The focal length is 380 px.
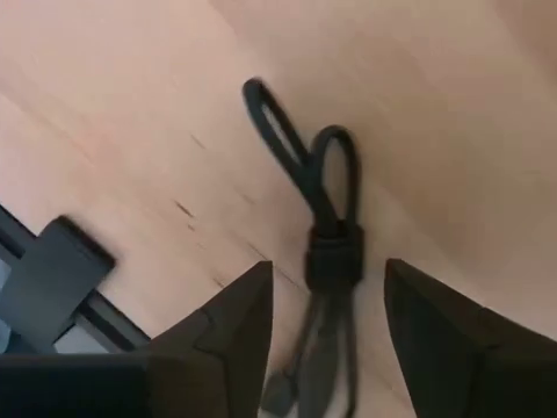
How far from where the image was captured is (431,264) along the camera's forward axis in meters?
0.12

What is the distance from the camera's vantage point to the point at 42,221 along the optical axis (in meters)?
0.14

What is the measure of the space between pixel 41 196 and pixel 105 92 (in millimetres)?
50

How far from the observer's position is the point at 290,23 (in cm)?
9.9

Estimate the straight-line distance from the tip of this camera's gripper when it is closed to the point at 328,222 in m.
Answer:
0.02

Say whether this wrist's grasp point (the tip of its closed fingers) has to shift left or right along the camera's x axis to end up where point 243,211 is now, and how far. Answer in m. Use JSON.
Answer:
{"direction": "left", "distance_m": 0.027}

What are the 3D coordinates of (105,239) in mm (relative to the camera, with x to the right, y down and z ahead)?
(-63, 11, 141)

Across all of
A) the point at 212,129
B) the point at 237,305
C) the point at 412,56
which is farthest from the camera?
the point at 212,129

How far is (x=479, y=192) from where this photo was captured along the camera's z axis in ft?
0.34

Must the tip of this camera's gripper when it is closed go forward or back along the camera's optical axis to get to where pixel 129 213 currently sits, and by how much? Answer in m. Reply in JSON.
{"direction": "forward", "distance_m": 0.026}

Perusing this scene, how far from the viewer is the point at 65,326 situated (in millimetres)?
144

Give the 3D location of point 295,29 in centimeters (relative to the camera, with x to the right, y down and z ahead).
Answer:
(0.5, -4.7, 9.9)

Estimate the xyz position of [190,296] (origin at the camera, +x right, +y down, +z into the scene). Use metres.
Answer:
(-0.033, 0.033, 0.143)

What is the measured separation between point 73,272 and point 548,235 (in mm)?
152

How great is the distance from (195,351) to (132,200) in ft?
0.28

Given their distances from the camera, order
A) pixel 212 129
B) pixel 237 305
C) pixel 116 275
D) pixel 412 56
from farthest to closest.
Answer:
pixel 116 275
pixel 212 129
pixel 412 56
pixel 237 305

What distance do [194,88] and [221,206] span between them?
0.04 meters

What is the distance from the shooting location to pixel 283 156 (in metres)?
0.11

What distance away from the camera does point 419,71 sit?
0.10 metres

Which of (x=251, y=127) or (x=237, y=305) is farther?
(x=251, y=127)

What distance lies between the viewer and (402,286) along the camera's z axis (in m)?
0.09

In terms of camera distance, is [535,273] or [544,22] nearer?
[544,22]

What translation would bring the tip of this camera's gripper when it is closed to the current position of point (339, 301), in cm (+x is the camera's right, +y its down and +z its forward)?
(0.4, 1.0, 1.2)

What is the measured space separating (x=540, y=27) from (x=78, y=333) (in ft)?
0.58

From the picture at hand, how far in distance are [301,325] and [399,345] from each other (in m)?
0.05

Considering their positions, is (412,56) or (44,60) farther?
(44,60)

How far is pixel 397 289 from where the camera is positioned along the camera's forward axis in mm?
93
